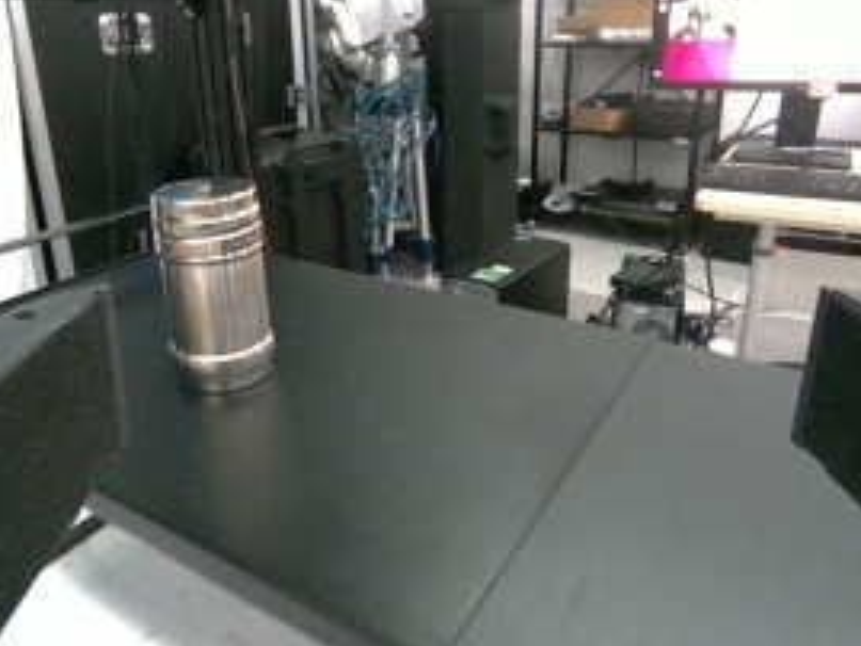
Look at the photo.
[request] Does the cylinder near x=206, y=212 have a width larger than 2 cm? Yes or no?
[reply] Yes.
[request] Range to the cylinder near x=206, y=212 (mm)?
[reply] Roughly 253 mm.
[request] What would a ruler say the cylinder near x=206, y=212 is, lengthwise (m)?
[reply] Roughly 0.083 m.
